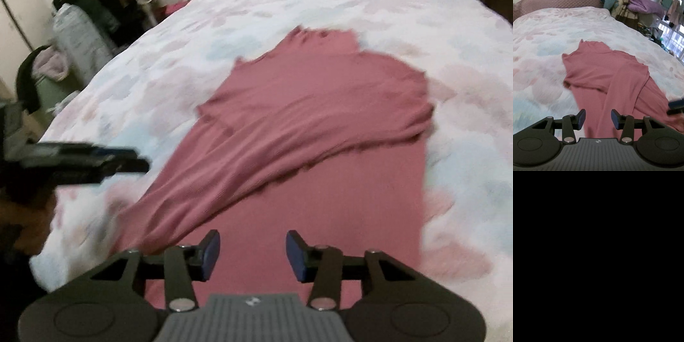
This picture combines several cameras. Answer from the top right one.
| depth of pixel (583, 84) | 28.7 cm |
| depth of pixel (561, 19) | 99.8 cm |
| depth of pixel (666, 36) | 252.0 cm |
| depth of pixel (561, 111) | 22.1 cm |
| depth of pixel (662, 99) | 31.6 cm |
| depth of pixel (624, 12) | 153.0 cm |
